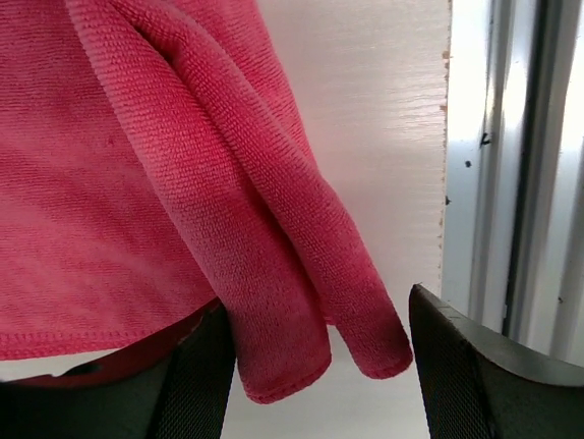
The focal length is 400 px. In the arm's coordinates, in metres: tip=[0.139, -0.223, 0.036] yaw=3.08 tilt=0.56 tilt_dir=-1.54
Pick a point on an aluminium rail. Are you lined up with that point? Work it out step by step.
Aluminium rail: pixel (549, 204)
Where the gripper would land: (320, 291)
Gap right in the picture ≈ 0.095 m
Gap up in the picture ≈ 0.027 m
Picture right, in the arm's axes = (cos(yaw), sin(yaw)) = (cos(3.08), sin(3.08)) = (-0.998, 0.062)
Picture up, in the arm's axes = (-sin(yaw), cos(yaw)) = (-0.062, -0.998)
Move = gap right · picture right + gap up · picture up = 0.095 · (-0.998, 0.062) + 0.027 · (-0.062, -0.998) = (-0.096, -0.021) m
Target = tip + move = (0.139, -0.223) + (-0.096, -0.021) = (0.043, -0.244) m
Length of the move = √((-0.096)² + (-0.021)²) = 0.098 m
Lined up (within 0.02 m)? 0.098 ≥ 0.02, so no
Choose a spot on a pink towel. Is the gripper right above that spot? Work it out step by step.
Pink towel: pixel (122, 183)
Where the gripper would land: (320, 291)
Gap right in the picture ≈ -0.078 m
Gap up in the picture ≈ 0.037 m
Picture right, in the arm's axes = (cos(yaw), sin(yaw)) = (cos(3.08), sin(3.08)) = (-0.998, 0.062)
Picture up, in the arm's axes = (-sin(yaw), cos(yaw)) = (-0.062, -0.998)
Move = gap right · picture right + gap up · picture up = -0.078 · (-0.998, 0.062) + 0.037 · (-0.062, -0.998) = (0.076, -0.042) m
Target = tip + move = (0.139, -0.223) + (0.076, -0.042) = (0.215, -0.265) m
Length of the move = √(0.076² + (-0.042)²) = 0.087 m
Lined up (within 0.02 m)? 0.087 ≥ 0.02, so no
